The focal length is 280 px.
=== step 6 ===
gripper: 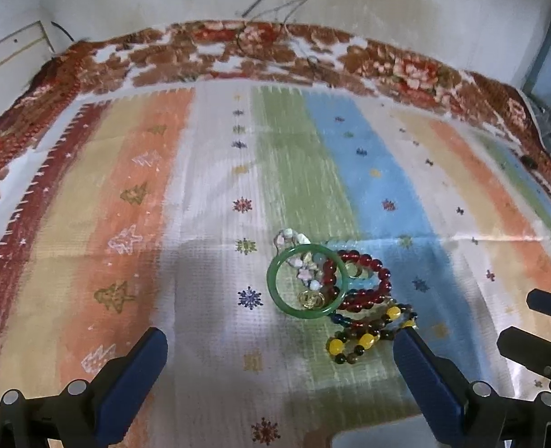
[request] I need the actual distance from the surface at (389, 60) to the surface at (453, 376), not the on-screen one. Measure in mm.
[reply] Around 962 mm.
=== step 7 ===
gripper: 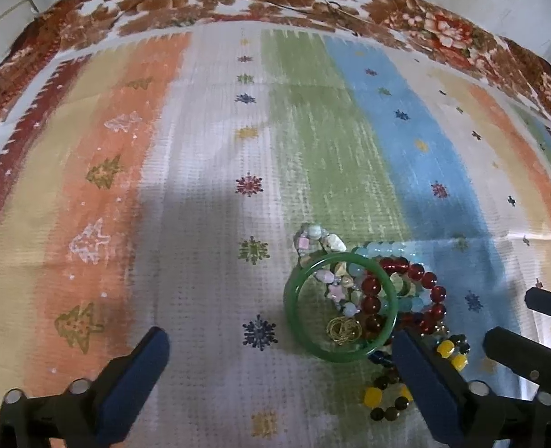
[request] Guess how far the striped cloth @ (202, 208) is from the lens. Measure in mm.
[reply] The camera is 209 mm from the striped cloth @ (202, 208).
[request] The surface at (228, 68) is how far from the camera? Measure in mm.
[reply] 321 mm.
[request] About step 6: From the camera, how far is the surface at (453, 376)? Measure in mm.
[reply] I'd say 65 mm.
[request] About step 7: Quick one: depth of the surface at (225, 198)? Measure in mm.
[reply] It's 215 mm away.
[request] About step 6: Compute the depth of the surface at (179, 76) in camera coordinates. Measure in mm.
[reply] It's 565 mm away.
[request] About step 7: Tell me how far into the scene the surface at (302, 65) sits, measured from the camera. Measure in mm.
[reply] It's 344 mm away.
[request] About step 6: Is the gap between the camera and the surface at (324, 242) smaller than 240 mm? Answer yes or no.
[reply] no
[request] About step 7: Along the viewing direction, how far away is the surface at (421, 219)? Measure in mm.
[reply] The depth is 228 mm.
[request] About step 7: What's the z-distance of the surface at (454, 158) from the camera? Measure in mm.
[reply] 283 mm from the camera.
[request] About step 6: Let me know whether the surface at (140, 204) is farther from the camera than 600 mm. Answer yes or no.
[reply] no
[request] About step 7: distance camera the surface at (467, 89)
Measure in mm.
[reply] I'd say 426 mm.
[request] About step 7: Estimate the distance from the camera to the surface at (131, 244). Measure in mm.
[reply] Looks like 187 mm.
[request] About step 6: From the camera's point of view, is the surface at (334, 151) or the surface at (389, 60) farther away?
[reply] The surface at (389, 60) is further away.
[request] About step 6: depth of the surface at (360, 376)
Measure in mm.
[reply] 206 mm.
